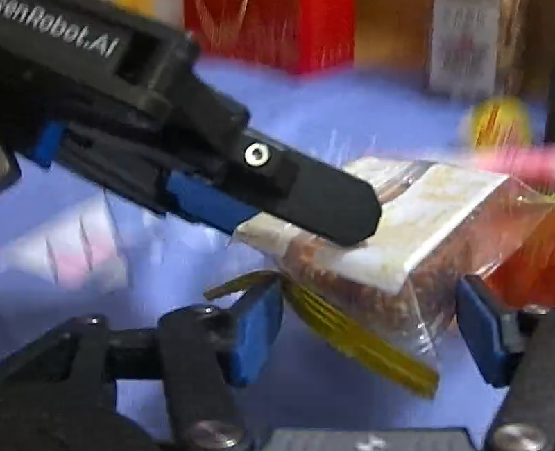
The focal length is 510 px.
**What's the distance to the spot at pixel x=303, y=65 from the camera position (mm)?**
539 mm

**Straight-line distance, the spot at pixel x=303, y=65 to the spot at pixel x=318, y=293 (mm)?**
446 mm

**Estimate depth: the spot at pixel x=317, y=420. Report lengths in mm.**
170 mm

